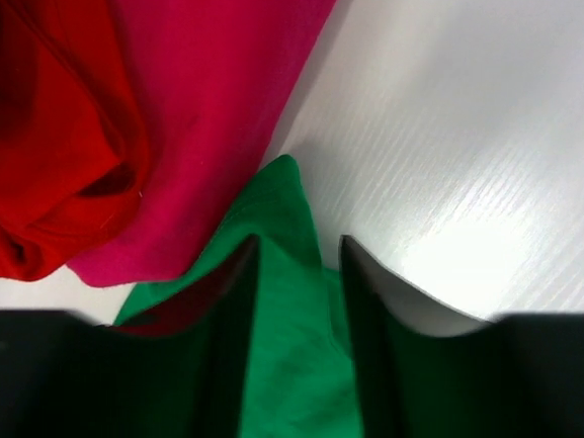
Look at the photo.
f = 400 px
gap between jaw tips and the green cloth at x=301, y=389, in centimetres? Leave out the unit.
12.2
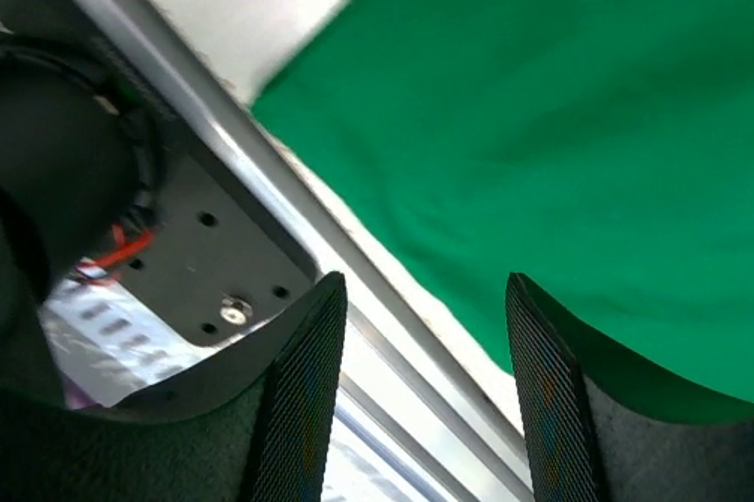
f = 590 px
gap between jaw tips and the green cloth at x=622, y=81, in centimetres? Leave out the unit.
9.4
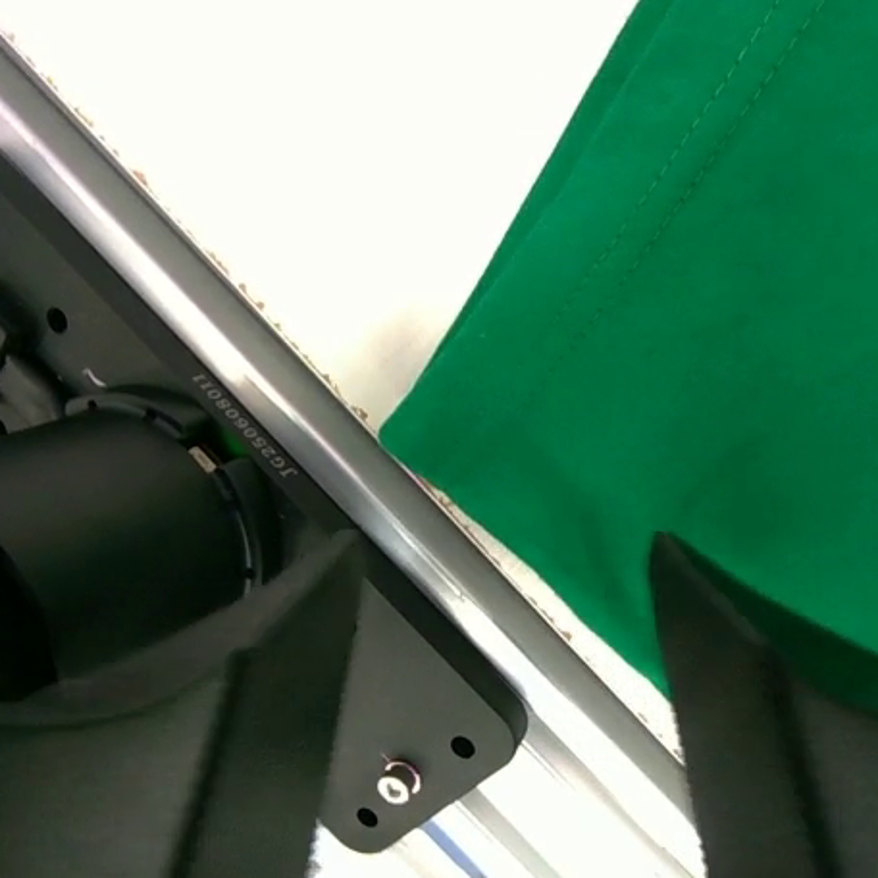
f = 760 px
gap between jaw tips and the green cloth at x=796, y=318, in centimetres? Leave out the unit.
7.1
